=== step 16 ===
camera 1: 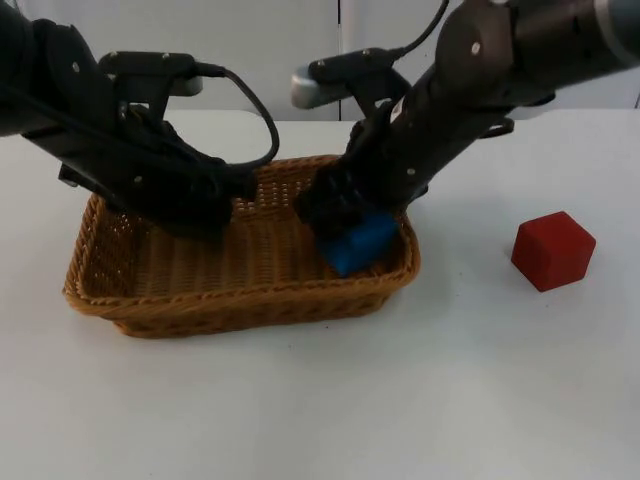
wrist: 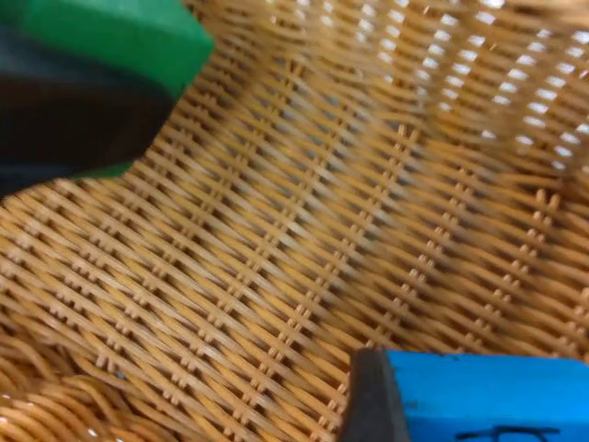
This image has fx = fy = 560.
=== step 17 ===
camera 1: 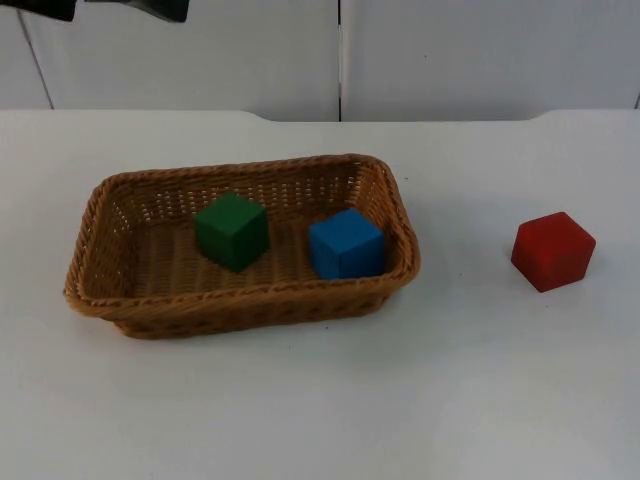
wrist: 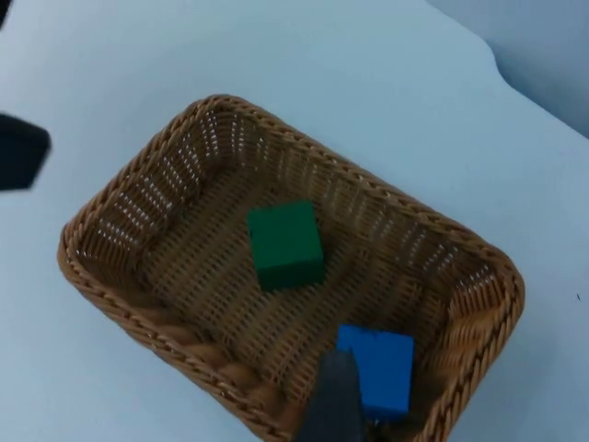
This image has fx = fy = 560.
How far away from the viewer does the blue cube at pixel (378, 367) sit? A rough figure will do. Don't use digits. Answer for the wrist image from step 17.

thirty-six centimetres

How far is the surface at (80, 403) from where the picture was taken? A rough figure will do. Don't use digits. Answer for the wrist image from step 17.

forty-two centimetres

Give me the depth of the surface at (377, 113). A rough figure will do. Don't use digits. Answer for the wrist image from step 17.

fifty-two centimetres

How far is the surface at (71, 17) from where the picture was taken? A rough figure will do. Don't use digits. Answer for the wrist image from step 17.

fifty-eight centimetres

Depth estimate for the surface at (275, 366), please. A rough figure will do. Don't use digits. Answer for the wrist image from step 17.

forty-one centimetres

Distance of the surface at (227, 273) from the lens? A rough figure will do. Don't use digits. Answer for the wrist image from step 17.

forty-five centimetres

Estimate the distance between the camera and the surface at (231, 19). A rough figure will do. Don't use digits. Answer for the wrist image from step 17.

fifty-eight centimetres

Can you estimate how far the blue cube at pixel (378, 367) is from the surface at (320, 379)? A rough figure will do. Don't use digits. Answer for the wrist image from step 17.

twenty-seven centimetres

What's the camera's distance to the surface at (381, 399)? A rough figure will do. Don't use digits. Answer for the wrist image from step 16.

nine centimetres

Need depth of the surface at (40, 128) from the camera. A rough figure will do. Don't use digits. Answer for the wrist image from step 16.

ten centimetres

